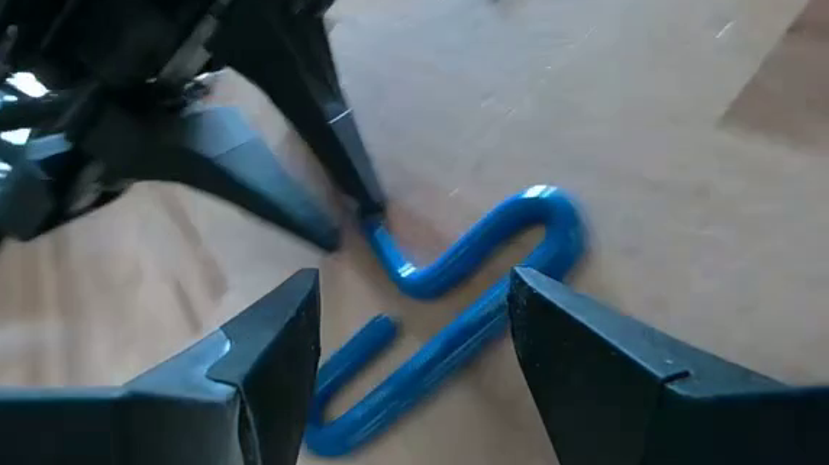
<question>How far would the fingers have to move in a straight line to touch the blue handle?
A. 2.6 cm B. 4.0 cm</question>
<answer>B.</answer>
